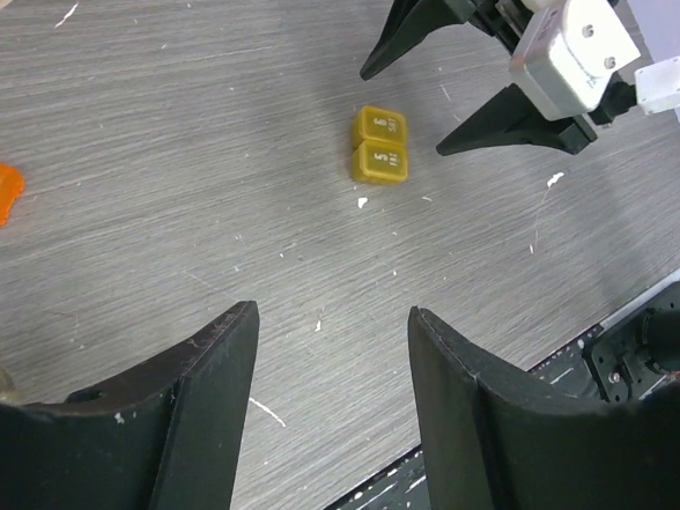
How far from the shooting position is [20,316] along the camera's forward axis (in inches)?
10.03

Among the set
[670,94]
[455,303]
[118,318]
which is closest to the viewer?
[670,94]

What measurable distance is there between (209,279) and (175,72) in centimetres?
15.2

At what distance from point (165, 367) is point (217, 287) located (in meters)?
0.220

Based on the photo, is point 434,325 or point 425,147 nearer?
point 434,325

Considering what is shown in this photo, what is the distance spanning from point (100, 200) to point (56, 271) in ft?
0.167

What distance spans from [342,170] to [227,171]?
9.3 centimetres

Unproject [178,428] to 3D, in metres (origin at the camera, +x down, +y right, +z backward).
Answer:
(0.030, -0.027, -0.076)

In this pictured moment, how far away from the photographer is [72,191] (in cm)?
28.0

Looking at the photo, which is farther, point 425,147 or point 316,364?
point 425,147

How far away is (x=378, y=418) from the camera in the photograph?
33.3 centimetres

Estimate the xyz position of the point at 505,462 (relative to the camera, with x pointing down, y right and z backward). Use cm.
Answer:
(3.0, 2.4, -6.6)

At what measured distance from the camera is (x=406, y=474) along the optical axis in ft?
1.091

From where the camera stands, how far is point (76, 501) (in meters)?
0.052

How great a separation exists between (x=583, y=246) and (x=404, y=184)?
0.220 metres

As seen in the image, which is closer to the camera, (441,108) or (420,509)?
(420,509)

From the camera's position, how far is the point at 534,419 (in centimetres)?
5.7

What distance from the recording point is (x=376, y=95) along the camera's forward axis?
1.298 ft

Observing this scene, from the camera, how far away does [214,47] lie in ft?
1.119

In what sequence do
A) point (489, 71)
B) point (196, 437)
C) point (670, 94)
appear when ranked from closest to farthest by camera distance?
point (196, 437) → point (670, 94) → point (489, 71)

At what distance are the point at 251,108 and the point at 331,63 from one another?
8.8 cm

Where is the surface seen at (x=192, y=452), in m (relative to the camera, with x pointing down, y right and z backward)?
(0.037, -0.028, -0.084)

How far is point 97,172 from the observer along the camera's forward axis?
0.946ft
